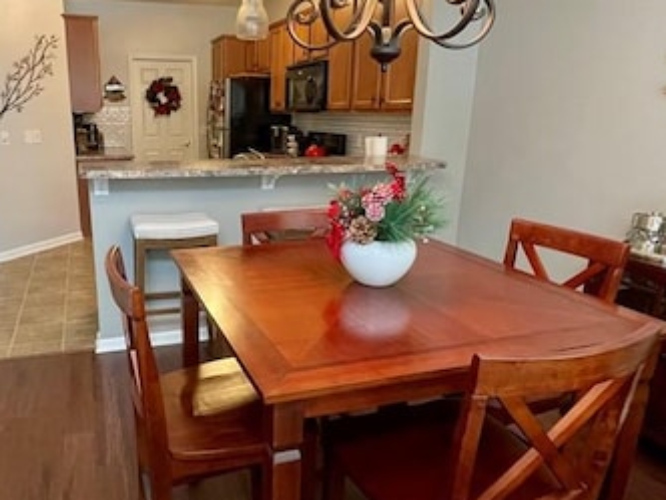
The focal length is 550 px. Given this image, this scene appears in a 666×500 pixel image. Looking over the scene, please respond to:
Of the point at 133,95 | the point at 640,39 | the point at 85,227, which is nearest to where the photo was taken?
the point at 640,39

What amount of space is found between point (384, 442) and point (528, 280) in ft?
2.40

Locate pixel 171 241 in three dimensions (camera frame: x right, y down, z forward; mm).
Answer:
(-842, -40, 2728)

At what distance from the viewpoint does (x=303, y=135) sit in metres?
5.91

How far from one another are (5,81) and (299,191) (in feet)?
10.0

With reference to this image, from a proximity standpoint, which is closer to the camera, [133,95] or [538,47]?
[538,47]

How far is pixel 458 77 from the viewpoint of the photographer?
348cm

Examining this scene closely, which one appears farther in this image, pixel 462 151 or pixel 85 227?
pixel 85 227

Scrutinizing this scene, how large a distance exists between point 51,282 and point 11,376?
5.50 feet

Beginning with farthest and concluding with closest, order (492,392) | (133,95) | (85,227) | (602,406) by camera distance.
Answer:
1. (133,95)
2. (85,227)
3. (602,406)
4. (492,392)

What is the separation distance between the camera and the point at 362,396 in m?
1.13

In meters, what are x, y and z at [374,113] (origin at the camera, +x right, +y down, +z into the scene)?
(0.29, -1.10, 4.58)

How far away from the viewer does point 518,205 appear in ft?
10.9

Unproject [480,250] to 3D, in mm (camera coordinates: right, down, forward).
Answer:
(875, 4, 3632)

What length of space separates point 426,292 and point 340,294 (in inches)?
10.0

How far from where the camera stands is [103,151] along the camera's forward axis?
630 cm

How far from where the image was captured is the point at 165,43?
6886 mm

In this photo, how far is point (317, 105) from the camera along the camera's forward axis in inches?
189

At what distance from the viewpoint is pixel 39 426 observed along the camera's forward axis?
2229mm

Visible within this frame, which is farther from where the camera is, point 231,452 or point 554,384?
point 231,452

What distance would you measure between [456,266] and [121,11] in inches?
249

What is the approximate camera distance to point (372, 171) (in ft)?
10.4

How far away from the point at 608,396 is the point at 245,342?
2.31 feet
